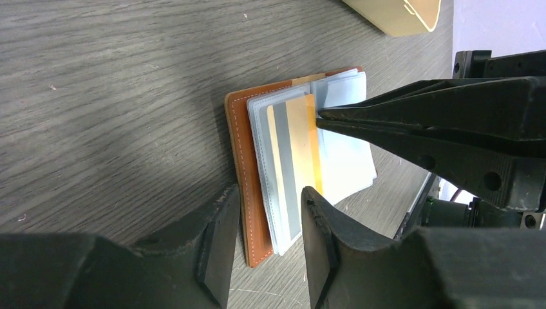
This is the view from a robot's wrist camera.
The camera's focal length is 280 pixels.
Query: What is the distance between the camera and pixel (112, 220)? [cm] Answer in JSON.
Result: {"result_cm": 10.6}
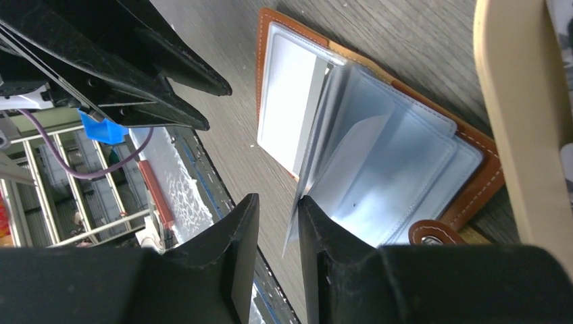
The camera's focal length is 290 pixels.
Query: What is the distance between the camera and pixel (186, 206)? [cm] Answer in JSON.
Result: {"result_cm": 59.5}
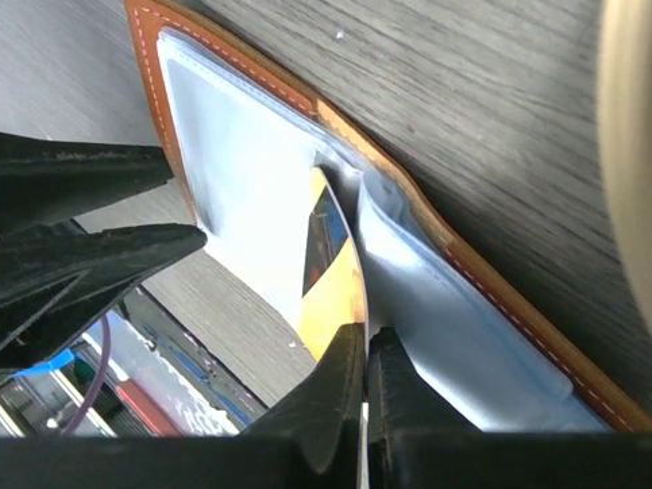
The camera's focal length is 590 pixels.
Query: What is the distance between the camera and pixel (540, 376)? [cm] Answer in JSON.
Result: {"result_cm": 10.8}
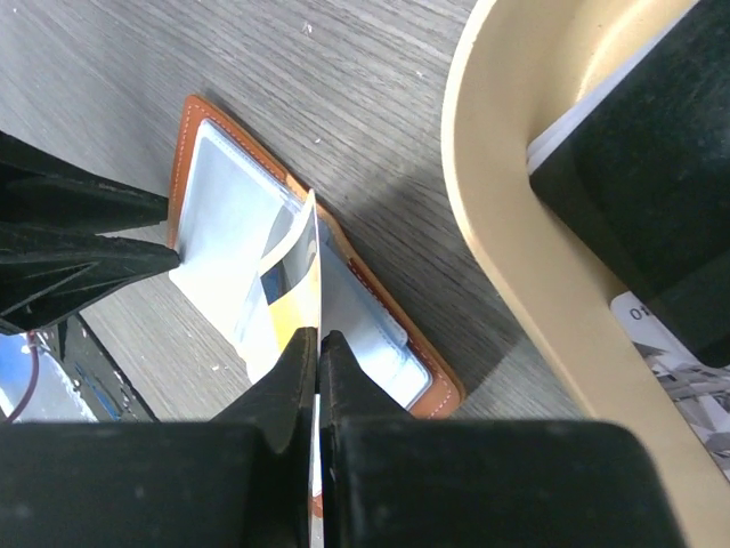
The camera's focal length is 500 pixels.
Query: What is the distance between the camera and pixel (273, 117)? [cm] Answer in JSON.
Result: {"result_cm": 18.1}
